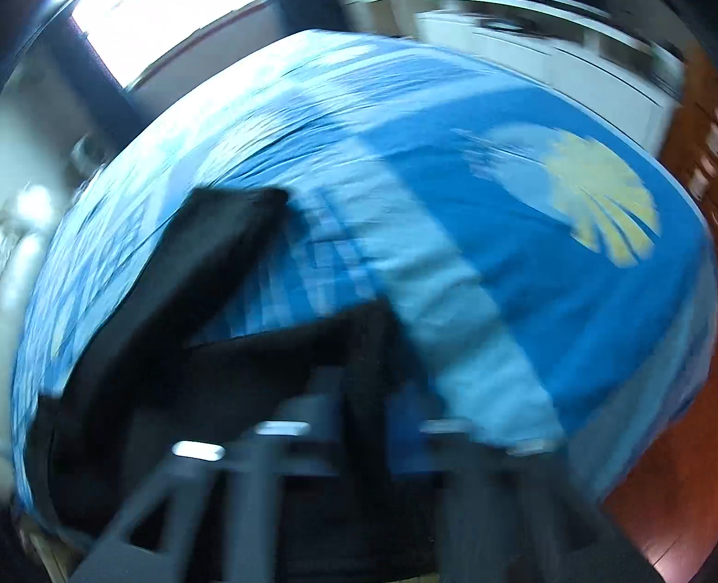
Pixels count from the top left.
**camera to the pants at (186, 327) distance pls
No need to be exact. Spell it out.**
Six inches.

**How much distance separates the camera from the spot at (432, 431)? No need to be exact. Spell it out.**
Three inches.

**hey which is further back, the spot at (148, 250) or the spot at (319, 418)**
The spot at (148, 250).

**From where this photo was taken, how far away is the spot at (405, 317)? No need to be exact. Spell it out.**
Five inches.

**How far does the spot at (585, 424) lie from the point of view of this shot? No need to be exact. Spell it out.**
Three inches.

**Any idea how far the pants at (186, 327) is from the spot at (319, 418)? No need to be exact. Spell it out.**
Five inches.

